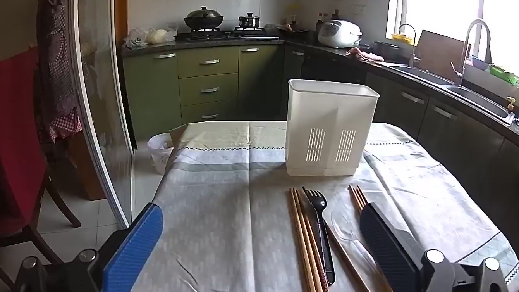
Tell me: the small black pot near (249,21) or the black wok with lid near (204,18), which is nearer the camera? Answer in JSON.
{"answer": "black wok with lid"}
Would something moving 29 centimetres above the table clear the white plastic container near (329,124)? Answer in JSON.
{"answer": true}
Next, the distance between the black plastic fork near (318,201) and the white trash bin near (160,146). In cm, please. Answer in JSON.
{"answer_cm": 145.1}
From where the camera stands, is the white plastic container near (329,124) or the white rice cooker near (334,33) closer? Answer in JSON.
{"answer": "white plastic container"}
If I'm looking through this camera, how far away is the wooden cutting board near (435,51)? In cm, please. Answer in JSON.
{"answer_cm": 116.4}
